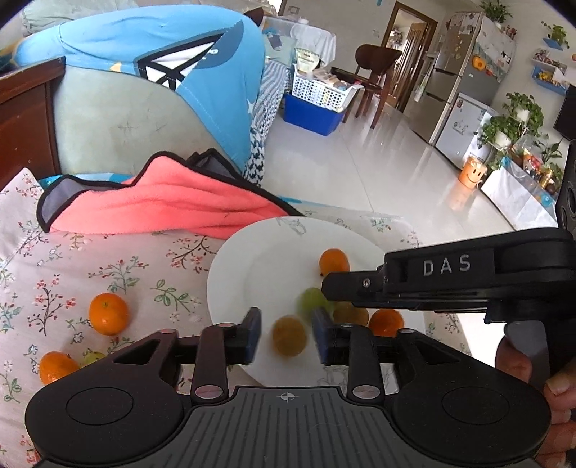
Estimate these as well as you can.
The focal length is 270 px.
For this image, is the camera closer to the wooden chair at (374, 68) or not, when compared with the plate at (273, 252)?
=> nope
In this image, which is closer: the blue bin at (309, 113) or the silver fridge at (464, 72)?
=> The nearer one is the blue bin.
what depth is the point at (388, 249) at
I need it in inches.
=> 13.0 in, roughly.
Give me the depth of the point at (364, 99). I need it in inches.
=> It's 92.7 in away.
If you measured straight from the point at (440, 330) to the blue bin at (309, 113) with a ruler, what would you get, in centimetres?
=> About 160.5 cm, straight-line.
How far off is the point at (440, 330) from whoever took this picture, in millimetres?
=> Estimated at 252 mm.
